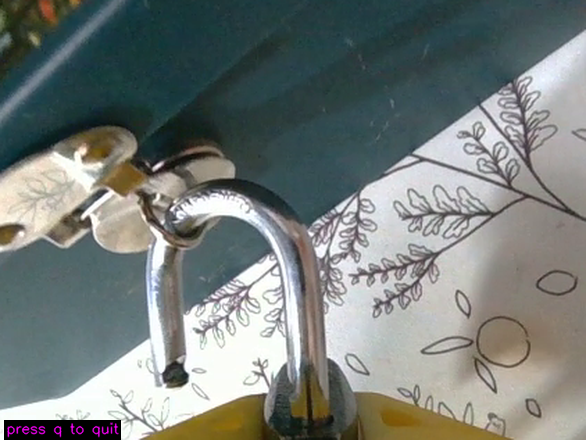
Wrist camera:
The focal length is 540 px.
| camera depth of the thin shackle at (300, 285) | 0.069 m. |
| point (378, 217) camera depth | 0.109 m. |
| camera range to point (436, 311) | 0.101 m. |
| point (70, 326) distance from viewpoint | 0.103 m. |
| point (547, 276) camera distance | 0.094 m. |
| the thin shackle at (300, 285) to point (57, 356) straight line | 0.069 m. |
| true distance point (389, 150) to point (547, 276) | 0.036 m. |
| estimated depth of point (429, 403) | 0.099 m. |
